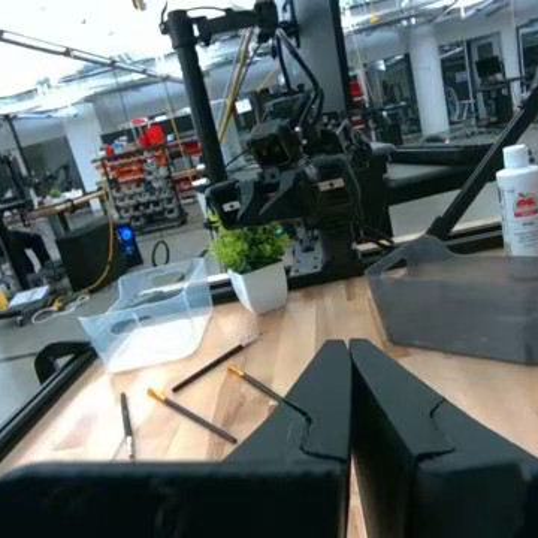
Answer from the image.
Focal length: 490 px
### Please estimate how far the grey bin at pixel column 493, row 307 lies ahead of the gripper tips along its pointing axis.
308 mm.

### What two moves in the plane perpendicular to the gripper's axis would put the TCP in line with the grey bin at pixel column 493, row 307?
163 mm to the right / 124 mm down.

